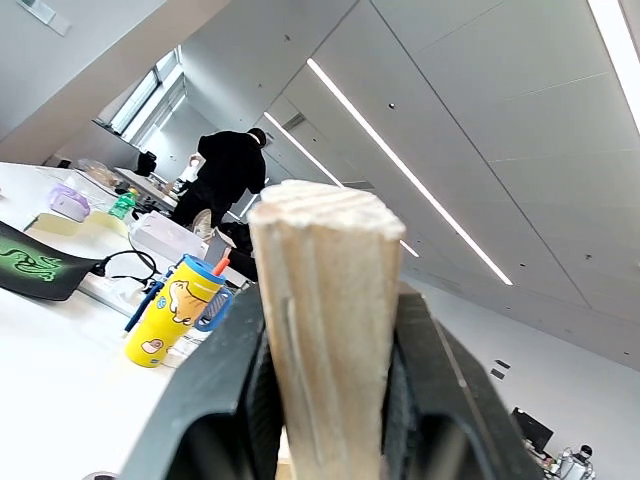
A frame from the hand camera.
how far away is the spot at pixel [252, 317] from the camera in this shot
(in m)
That's 0.069m.
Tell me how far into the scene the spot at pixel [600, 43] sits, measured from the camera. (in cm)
It's about 155.6cm away.
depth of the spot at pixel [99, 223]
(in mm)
1060mm.
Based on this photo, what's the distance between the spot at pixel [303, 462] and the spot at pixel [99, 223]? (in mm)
Around 1275mm, point to point.
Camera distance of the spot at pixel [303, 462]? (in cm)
About 7.6cm.
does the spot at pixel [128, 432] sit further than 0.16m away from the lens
Yep.
